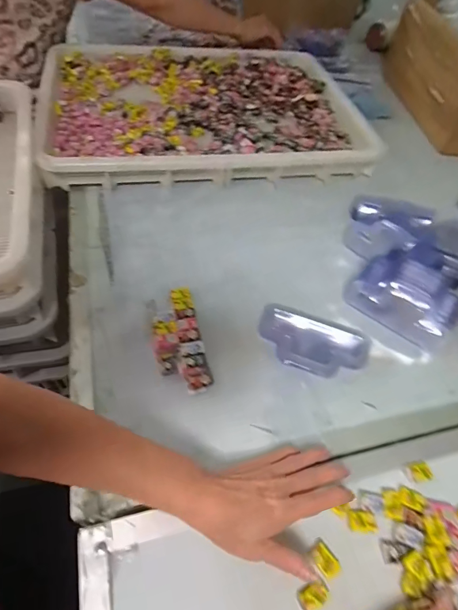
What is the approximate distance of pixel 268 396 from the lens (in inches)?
17.88

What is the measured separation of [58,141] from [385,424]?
2.329 feet

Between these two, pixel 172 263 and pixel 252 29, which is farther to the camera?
pixel 252 29

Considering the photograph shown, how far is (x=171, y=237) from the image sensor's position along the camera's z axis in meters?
0.62

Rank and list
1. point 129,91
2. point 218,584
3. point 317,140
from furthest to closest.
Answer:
point 129,91
point 317,140
point 218,584

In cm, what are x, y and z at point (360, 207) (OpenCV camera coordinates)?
(23.7, -17.5, 68.9)

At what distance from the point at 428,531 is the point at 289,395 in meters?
0.19

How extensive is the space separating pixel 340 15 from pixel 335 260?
1037 millimetres

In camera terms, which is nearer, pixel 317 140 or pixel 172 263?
pixel 172 263

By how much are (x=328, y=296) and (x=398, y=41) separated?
917 millimetres

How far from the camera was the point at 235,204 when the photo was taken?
2.222 feet

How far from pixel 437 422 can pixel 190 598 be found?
0.33m

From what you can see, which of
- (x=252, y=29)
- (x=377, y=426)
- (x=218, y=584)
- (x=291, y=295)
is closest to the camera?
(x=218, y=584)

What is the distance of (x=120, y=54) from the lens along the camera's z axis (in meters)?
0.88

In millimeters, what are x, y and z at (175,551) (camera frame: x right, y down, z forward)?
(-50, 235, 357)

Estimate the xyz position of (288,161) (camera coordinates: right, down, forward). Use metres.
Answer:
(0.109, -0.260, 0.697)

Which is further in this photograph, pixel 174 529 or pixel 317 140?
pixel 317 140

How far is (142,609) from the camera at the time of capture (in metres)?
0.33

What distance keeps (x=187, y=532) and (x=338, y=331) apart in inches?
11.69

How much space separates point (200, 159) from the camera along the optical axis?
0.66m

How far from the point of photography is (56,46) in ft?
2.89

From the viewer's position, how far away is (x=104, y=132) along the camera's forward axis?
0.71 m

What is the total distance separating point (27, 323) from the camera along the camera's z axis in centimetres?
55.3
